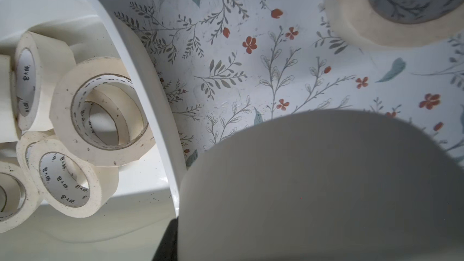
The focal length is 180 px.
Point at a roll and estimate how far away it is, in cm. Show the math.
Position in the image: (44, 57)
Endpoints: (24, 130), (51, 38)
Size in the image = √((51 − 24)² + (130 − 38)²) = 96 px
Actual size ≈ 11.3 cm
Distance from the camera = focal length × actual size / size in the image = 180 × 11.3 / 96 = 21.2 cm
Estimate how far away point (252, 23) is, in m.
0.21
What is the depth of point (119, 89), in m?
0.27
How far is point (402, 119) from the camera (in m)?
0.20
